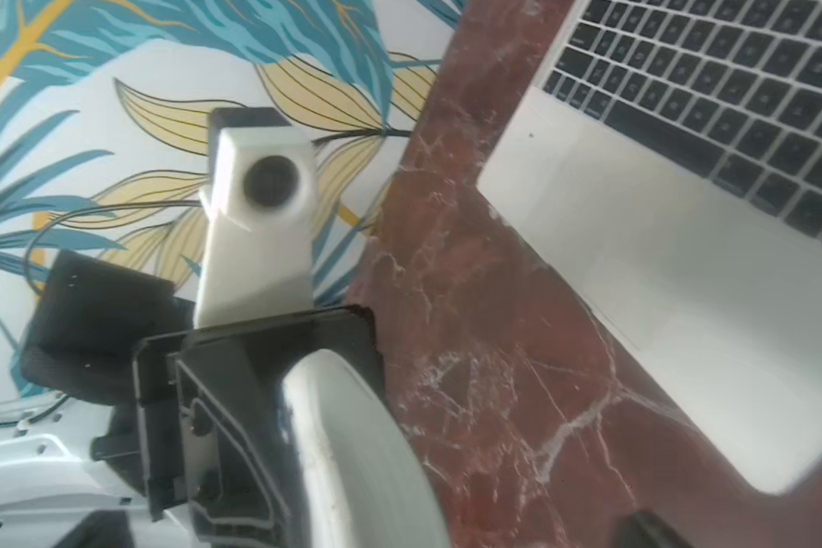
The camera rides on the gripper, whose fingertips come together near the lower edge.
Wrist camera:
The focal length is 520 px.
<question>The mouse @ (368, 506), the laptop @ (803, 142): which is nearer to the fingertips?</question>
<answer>the mouse</answer>
